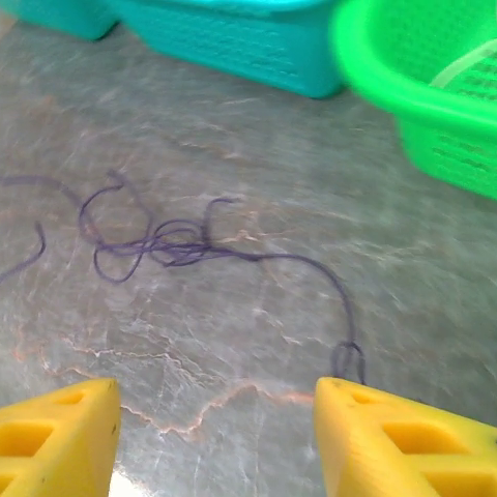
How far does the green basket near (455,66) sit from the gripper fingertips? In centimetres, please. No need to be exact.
26 centimetres
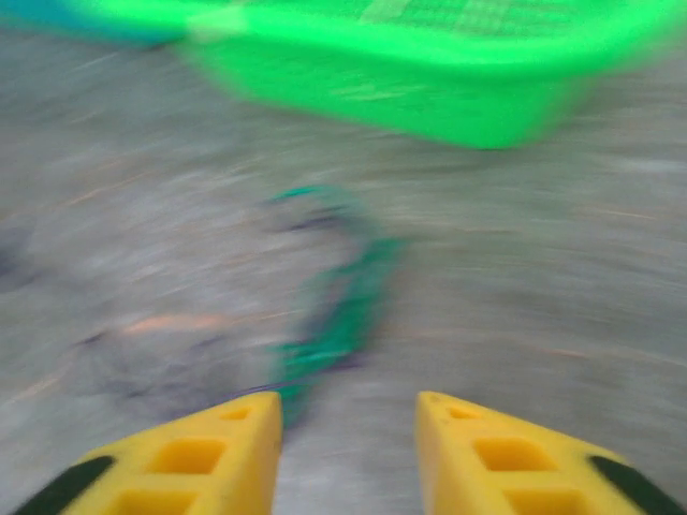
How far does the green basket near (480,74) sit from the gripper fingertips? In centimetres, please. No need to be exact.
10 centimetres
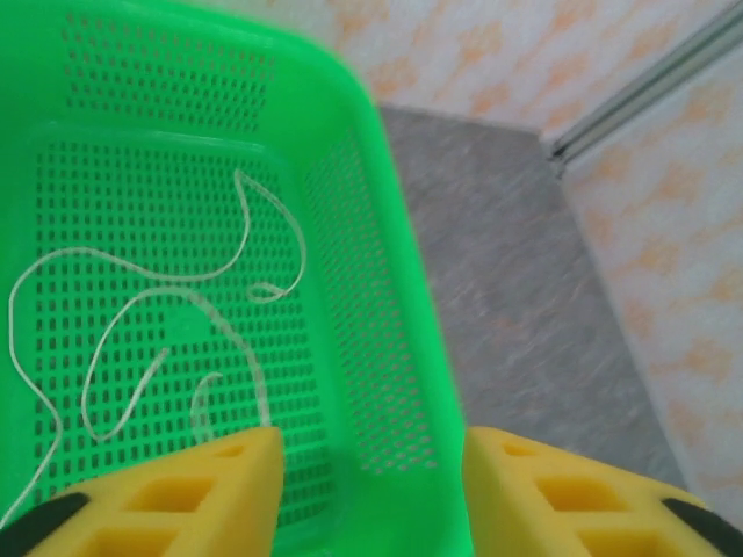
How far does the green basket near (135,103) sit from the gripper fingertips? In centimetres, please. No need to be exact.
33 centimetres
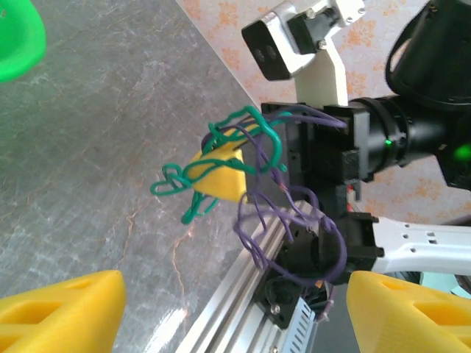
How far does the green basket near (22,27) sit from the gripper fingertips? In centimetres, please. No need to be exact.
28 centimetres
